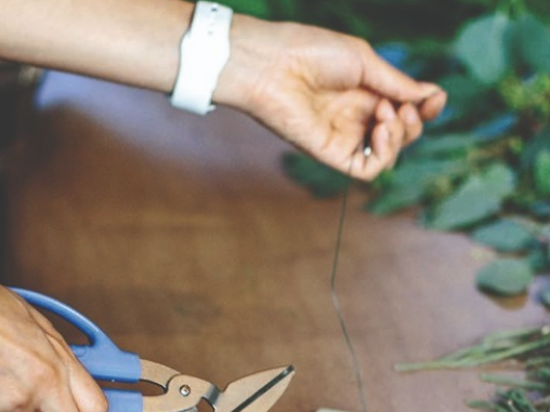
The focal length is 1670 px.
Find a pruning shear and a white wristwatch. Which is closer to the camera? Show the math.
Pruning shear: pixel (138, 404), depth ≈ 86.5 cm
White wristwatch: pixel (201, 57), depth ≈ 99.4 cm
Comparison: 86.5 < 99.4
Closer to the camera: pruning shear
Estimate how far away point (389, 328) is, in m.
1.011
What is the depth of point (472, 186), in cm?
111.1
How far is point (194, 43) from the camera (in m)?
0.991
